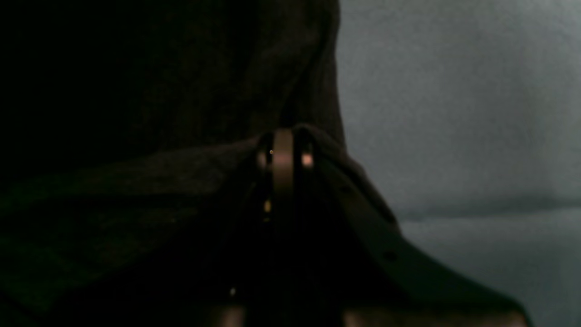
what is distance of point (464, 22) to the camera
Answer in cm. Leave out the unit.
15.2
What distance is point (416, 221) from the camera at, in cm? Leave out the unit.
13.5
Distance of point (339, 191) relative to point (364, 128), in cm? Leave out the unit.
7.1
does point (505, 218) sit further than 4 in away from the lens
Yes.
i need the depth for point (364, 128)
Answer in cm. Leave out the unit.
14.0
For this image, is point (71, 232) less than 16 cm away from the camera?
Yes.
